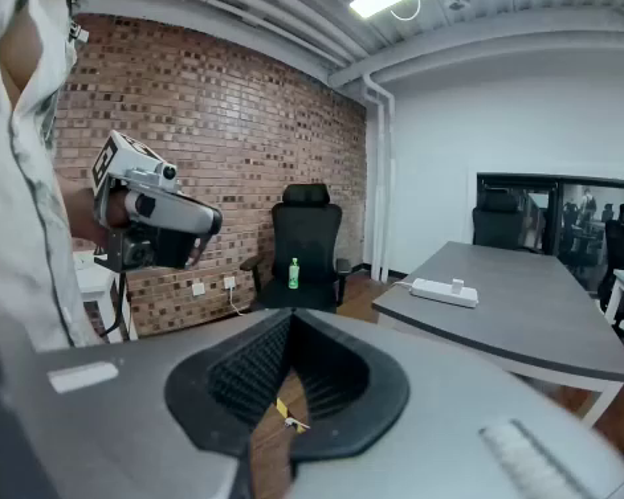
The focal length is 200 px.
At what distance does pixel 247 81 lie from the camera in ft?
3.783

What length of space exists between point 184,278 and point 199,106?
1.192 meters

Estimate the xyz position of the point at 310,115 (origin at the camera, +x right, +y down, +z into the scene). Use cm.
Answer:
(0.7, -127.6, 165.7)

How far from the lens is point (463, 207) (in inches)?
69.28

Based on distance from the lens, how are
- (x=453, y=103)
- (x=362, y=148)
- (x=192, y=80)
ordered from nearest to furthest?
1. (x=192, y=80)
2. (x=453, y=103)
3. (x=362, y=148)

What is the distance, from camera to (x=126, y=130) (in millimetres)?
747

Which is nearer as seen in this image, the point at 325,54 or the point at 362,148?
the point at 325,54

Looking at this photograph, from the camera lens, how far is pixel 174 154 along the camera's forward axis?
0.989 meters

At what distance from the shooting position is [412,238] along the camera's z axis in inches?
86.86

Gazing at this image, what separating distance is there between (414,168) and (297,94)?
1478mm

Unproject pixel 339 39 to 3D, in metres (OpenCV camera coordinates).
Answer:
(0.302, -1.844, 1.195)

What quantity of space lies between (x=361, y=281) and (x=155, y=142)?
7.867ft

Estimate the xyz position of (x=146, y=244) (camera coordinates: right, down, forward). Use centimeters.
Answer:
(-17.0, 0.1, 16.9)

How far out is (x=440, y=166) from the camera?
1.809 metres

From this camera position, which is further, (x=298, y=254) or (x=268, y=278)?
(x=268, y=278)

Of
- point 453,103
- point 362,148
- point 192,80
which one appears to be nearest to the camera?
point 192,80

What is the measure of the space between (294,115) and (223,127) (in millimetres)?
705

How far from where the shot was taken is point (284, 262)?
1.395 meters

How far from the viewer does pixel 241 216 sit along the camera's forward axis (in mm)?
1434

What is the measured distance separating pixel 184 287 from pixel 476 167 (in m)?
2.721

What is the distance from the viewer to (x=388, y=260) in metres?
2.337

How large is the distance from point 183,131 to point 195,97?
26.3 cm
